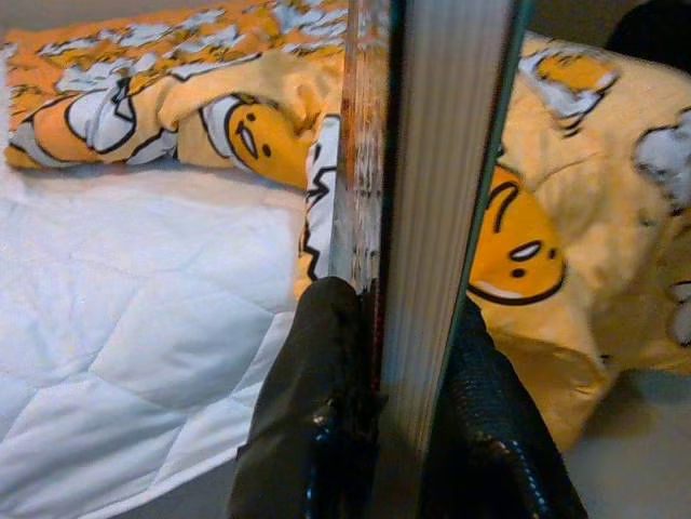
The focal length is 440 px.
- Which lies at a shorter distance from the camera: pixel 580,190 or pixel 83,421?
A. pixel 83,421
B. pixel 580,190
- A
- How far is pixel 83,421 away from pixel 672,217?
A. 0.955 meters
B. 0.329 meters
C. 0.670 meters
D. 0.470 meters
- C
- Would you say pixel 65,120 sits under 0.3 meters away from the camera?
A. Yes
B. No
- B
